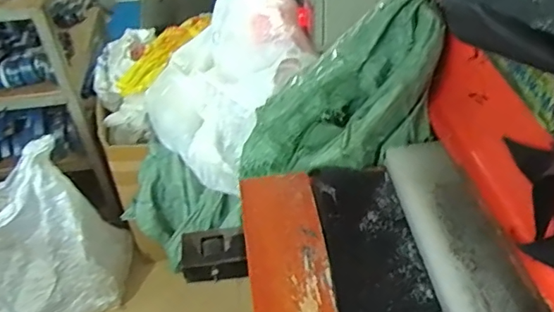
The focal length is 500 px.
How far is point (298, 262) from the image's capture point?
68.1 centimetres

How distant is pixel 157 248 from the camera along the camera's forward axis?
1.761 meters

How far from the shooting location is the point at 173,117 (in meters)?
1.373

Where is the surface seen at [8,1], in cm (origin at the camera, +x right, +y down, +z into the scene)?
(-61.4, -35.3, 113.6)

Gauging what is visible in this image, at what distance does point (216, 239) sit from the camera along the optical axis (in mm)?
746

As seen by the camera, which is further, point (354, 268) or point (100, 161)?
point (100, 161)

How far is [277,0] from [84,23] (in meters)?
0.646

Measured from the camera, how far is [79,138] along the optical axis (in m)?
1.583

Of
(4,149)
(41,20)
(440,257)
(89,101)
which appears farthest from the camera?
(89,101)

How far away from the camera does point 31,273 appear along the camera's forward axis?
1.521 metres

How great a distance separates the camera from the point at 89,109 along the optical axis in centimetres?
161.7

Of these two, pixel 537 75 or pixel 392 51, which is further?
pixel 392 51

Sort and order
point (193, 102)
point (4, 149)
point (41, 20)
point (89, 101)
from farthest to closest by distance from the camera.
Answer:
point (89, 101)
point (4, 149)
point (193, 102)
point (41, 20)

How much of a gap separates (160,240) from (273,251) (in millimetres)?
872

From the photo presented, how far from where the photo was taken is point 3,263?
144.4cm

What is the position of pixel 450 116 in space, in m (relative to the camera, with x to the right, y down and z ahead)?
(0.258, -0.060, 0.730)

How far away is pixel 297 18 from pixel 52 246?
967mm

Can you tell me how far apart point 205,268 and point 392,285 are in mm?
267

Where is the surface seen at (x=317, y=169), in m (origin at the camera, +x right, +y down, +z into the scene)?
(0.066, 0.021, 0.804)

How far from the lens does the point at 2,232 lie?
1386 millimetres

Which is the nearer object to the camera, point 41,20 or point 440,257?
point 440,257

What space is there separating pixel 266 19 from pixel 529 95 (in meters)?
0.787

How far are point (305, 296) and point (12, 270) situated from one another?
1139 mm
